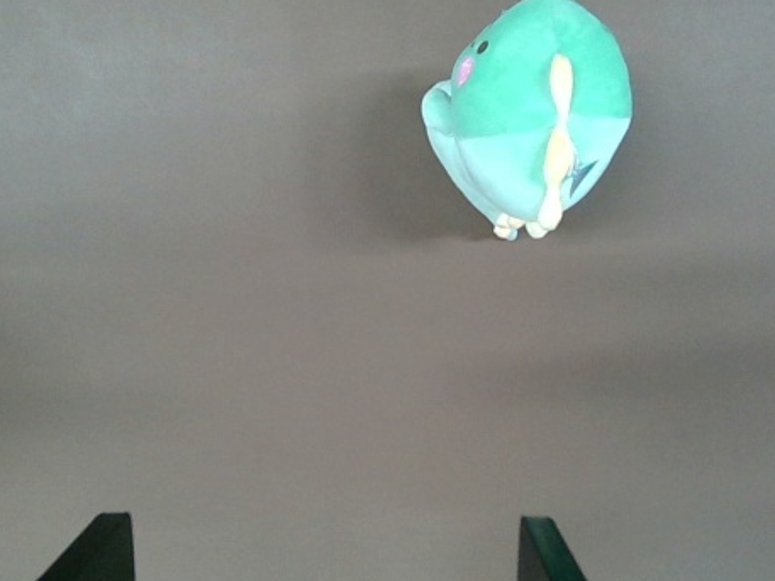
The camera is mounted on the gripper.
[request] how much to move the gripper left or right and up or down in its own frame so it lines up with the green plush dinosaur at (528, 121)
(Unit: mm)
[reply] The gripper should go 95 mm right and 130 mm up.
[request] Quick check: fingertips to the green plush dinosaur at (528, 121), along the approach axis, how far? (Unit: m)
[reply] I'd say 0.205 m.
